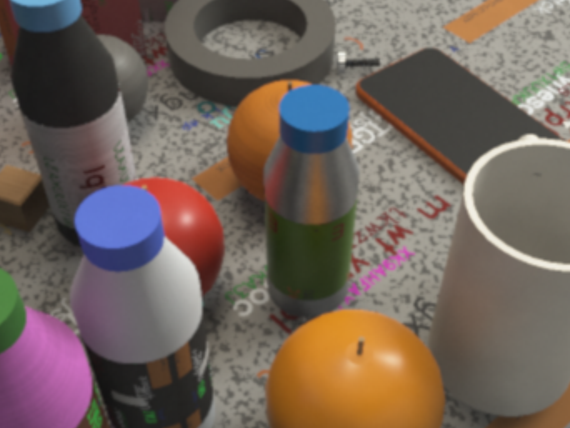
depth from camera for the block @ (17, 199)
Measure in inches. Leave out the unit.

18.1

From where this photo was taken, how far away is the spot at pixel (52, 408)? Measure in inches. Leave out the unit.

11.2

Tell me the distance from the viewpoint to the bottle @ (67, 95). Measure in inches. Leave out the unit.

15.5

